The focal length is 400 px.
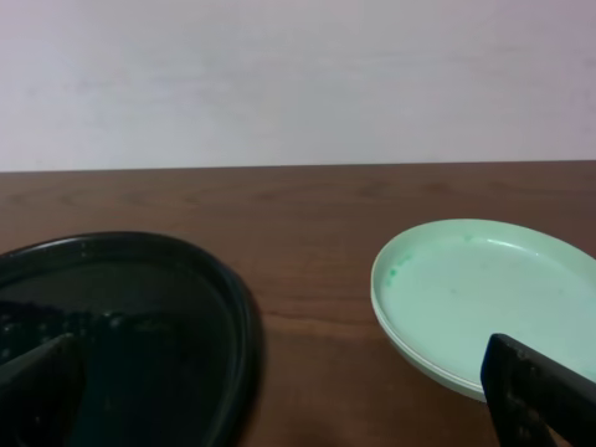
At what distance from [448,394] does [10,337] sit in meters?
0.35

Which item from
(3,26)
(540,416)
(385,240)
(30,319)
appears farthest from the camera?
(3,26)

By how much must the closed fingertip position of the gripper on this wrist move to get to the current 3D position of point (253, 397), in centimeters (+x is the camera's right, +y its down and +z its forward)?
(-2.6, 8.8, 18.5)

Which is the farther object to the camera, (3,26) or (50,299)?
(3,26)

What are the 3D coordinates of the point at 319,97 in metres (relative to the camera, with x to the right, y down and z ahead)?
(0.029, -0.174, 0.557)

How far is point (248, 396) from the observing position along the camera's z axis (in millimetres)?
281

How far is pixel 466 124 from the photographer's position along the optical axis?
564mm

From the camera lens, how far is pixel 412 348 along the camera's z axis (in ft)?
0.92

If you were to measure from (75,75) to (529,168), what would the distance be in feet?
2.17

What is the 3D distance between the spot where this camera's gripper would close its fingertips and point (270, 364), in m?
0.22

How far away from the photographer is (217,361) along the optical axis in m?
0.30

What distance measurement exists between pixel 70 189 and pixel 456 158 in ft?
1.90

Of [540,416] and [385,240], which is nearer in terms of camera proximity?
[540,416]

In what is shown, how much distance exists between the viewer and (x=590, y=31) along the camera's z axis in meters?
0.49

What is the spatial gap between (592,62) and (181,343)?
0.57m

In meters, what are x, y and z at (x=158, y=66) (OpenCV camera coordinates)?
(-0.196, -0.220, 0.551)

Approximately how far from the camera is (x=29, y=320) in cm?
34.8

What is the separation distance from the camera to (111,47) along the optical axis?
545 mm

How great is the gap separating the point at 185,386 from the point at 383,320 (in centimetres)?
15.1

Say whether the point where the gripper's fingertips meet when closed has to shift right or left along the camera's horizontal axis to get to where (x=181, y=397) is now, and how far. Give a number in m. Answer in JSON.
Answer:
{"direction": "left", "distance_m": 0.076}

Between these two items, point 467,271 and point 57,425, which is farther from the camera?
point 467,271

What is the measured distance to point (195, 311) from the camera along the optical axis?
0.35 m

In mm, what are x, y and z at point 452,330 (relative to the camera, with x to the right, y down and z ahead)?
(117, 82, 312)

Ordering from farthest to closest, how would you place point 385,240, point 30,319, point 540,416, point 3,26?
point 3,26
point 385,240
point 30,319
point 540,416

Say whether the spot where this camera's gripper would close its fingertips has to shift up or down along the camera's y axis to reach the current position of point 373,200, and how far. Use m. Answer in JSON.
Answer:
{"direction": "up", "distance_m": 0.063}

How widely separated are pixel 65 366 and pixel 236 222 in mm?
403

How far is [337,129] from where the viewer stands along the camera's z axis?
0.58 m
